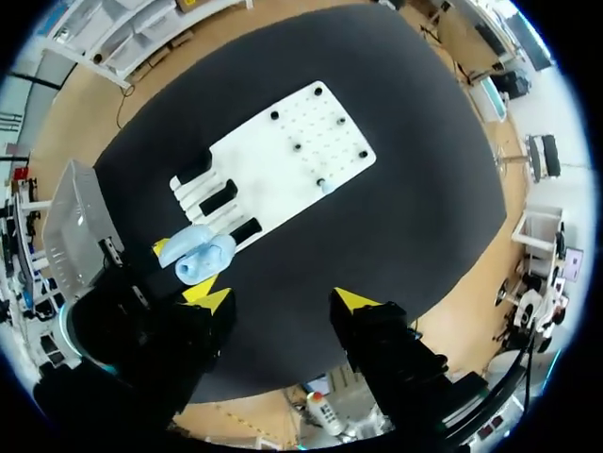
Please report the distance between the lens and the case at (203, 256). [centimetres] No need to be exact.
13 cm.
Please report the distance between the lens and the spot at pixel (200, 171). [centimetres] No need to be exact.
26 cm.
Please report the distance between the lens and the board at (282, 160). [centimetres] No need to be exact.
28 cm.
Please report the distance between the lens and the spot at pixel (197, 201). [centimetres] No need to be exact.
28 cm.
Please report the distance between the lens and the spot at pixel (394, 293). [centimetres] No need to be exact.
32 cm.
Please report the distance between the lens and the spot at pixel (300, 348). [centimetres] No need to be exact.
33 cm.
